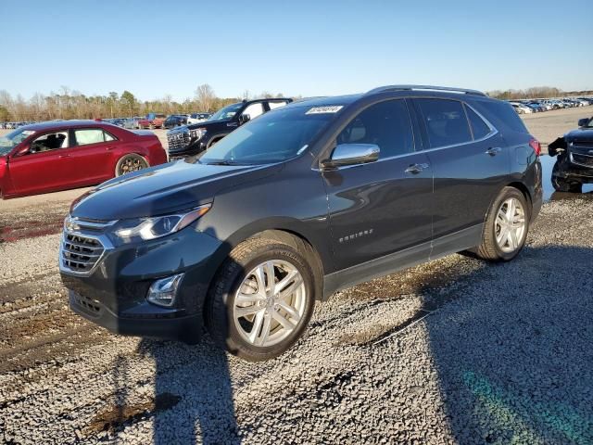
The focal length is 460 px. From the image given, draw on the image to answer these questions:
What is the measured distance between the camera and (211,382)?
2877 mm

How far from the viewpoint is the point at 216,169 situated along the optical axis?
3520mm

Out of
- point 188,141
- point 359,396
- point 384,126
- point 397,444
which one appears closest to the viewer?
point 397,444

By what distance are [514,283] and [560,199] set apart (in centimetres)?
485

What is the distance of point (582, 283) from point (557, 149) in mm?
5779

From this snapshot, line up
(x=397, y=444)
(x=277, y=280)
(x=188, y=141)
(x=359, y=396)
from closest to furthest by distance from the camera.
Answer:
(x=397, y=444) < (x=359, y=396) < (x=277, y=280) < (x=188, y=141)

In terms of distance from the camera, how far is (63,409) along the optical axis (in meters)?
2.67

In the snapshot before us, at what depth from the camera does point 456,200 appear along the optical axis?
13.8ft

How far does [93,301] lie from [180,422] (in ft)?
3.27

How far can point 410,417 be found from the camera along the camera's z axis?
2.45 meters

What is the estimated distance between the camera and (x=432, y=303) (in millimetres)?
3871

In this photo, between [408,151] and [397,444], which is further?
[408,151]

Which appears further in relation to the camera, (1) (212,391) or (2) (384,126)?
(2) (384,126)

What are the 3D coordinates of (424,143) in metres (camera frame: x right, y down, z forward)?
(1.14, -0.70, 4.05)

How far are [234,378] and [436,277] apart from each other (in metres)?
2.41

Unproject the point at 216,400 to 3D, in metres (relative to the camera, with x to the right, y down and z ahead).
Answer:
(-0.47, 1.04, 2.68)

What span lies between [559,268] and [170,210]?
391cm

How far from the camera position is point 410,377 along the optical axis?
9.22ft

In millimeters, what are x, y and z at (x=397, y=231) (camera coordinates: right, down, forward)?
(835, 72, 3766)

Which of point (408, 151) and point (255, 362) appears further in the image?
point (408, 151)

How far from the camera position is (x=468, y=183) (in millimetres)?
4305

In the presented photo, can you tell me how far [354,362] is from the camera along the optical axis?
3031mm

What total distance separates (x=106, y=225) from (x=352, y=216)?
171cm
